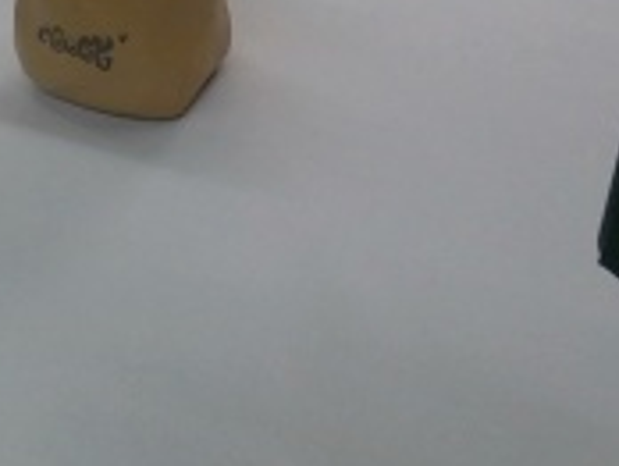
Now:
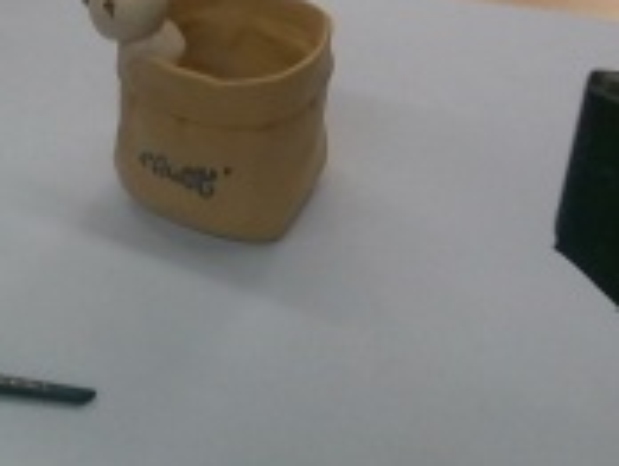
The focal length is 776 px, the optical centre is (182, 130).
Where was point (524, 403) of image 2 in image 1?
[413, 246]
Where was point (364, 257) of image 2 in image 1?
[265, 130]
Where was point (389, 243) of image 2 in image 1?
[290, 117]
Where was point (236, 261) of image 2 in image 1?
[137, 137]
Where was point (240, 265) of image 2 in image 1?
[140, 140]
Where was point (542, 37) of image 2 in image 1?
out of view
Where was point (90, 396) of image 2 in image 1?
out of view
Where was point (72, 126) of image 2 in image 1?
out of view
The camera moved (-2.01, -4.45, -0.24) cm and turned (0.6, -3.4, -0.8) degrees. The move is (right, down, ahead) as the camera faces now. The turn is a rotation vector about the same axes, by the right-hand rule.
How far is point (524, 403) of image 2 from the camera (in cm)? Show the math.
In image 1: (413, 246)
Lens distortion: small
Corrected for the turn = (413, 246) rotated by (-0.6, 3.4, 0.8) degrees = (463, 260)
Disparity in y = 260 - 403 = -143 px
Pixels from centre = 260 - 130 = 130 px
Depth = (focal length * move down - pixels from centre * move ahead) / disparity = (776 * (-4.45) - 130 * (-0.24)) / (-143) = (-3453.2 - (-31.2)) / (-143) = -3422 / (-143) = 23.9 cm
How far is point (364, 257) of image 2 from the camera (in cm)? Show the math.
In image 1: (265, 130)
Lens distortion: small
Corrected for the turn = (265, 130) rotated by (-0.6, 3.4, 0.8) degrees = (312, 140)
Disparity in y = 140 - 257 = -117 px
Pixels from centre = 140 - 130 = 10 px
Depth = (focal length * move down - pixels from centre * move ahead) / disparity = (776 * (-4.45) - 10 * (-0.24)) / (-117) = (-3453.2 - (-2.4)) / (-117) = -3450.8 / (-117) = 29.5 cm
